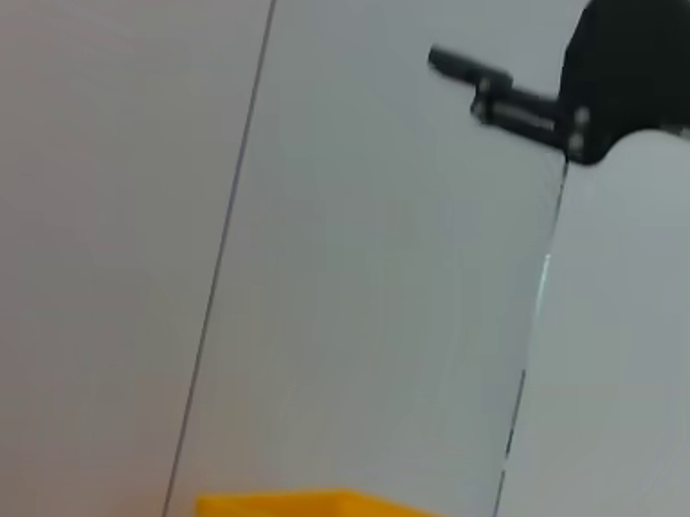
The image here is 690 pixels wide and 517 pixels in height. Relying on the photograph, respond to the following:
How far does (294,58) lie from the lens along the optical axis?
631 millimetres

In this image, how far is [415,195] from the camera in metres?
0.76

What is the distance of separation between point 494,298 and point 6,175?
18.83 inches

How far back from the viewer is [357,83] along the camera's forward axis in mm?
685

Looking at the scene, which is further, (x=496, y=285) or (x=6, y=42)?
(x=496, y=285)

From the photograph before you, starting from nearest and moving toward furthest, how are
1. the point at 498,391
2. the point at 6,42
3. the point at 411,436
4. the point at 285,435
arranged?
the point at 6,42 → the point at 285,435 → the point at 411,436 → the point at 498,391

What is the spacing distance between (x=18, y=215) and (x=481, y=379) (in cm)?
47.7

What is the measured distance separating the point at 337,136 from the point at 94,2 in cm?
20.1

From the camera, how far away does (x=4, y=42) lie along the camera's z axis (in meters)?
0.48

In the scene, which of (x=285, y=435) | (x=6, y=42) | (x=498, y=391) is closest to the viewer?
(x=6, y=42)

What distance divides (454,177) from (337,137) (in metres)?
0.15

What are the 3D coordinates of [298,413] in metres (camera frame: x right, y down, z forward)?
(-0.029, 0.097, 0.681)

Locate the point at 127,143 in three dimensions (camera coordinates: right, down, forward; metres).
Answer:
(-0.106, -0.056, 0.538)

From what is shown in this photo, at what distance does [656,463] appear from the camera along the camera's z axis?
0.87 meters

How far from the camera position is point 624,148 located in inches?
36.25

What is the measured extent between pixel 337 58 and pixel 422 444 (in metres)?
0.30

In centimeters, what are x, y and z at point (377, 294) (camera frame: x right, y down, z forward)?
(2.2, 2.4, 73.5)

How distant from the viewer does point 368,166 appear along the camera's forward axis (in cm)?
70.6

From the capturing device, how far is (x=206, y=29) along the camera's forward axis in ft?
1.88

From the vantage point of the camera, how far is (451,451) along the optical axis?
0.85m

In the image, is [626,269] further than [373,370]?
Yes

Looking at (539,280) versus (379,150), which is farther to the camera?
(539,280)

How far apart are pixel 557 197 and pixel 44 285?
1.784 ft
